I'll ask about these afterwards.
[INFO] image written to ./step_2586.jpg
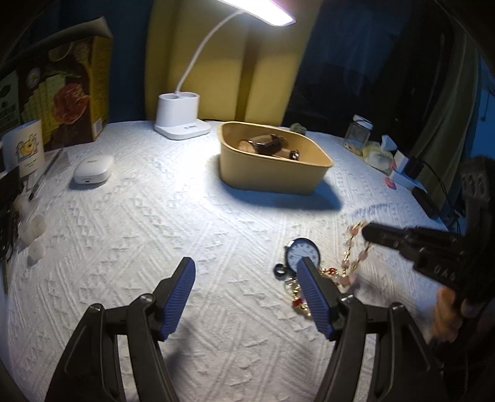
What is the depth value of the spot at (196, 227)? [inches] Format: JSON {"value_in": 7}
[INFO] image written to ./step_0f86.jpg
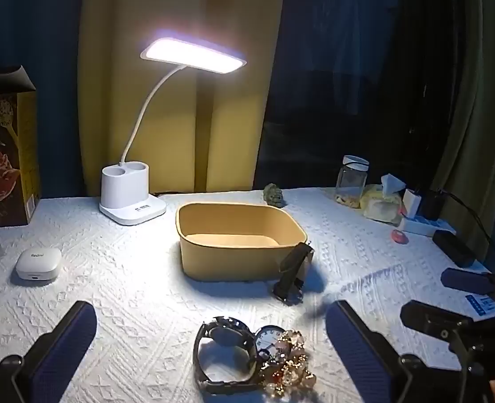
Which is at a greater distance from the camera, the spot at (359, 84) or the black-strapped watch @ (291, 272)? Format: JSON {"value": "spot at (359, 84)"}
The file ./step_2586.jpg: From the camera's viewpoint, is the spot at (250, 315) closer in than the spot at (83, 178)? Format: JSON {"value": true}
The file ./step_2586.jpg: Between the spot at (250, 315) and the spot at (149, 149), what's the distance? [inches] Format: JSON {"value_in": 11}
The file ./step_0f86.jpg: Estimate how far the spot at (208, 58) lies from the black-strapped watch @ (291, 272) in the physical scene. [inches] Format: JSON {"value_in": 11}
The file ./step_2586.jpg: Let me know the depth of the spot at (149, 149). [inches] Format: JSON {"value_in": 11}
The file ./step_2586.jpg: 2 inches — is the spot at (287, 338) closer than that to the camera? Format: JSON {"value": false}
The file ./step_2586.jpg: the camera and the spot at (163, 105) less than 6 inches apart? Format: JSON {"value": false}
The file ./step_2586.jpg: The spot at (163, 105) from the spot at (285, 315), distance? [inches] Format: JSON {"value_in": 15}
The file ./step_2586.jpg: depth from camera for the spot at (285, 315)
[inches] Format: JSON {"value_in": 6}
